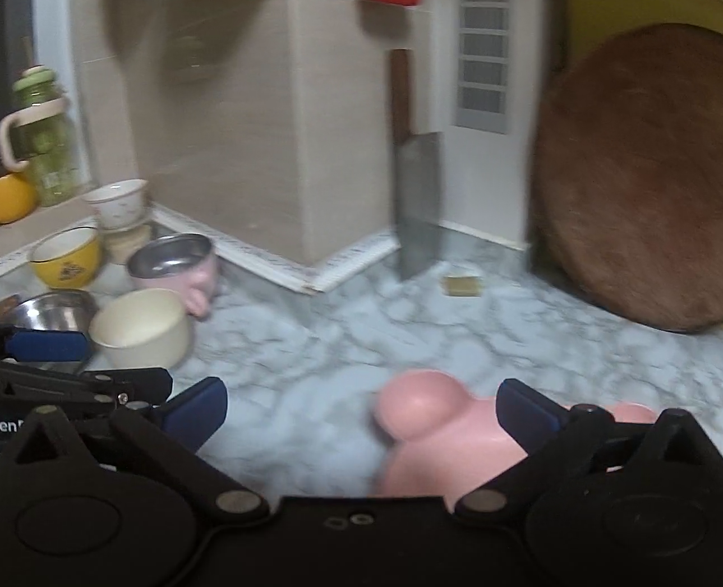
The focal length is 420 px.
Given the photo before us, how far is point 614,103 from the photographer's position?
0.363m

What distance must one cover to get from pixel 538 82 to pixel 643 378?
14.58 inches

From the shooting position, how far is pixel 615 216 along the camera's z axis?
429 millimetres

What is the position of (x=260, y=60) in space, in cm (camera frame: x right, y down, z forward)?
(-10.2, -23.3, 36.4)

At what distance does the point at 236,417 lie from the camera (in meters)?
0.372

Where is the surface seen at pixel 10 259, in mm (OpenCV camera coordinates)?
(-618, -56, 542)

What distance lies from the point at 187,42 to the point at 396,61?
0.268m

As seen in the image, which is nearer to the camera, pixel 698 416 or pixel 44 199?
pixel 698 416

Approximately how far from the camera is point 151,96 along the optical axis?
545 mm

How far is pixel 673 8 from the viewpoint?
32.3 centimetres

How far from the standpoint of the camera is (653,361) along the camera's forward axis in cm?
40.9

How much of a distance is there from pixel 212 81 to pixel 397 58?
0.219m

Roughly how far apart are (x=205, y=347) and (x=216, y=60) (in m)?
0.336

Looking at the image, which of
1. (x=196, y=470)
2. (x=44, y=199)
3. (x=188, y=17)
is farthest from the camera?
(x=44, y=199)

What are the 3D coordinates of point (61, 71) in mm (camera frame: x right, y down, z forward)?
(-583, -425, 567)

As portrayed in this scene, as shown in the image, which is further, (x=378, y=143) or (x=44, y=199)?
(x=44, y=199)

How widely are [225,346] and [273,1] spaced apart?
1.227ft

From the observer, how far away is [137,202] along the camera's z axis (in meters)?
0.613

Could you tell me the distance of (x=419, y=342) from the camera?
46.5cm

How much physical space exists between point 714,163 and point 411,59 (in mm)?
375

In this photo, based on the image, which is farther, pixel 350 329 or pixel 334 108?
pixel 350 329

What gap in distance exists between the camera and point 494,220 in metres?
0.551

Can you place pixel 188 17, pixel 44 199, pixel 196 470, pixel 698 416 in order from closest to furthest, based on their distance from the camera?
pixel 196 470, pixel 698 416, pixel 188 17, pixel 44 199
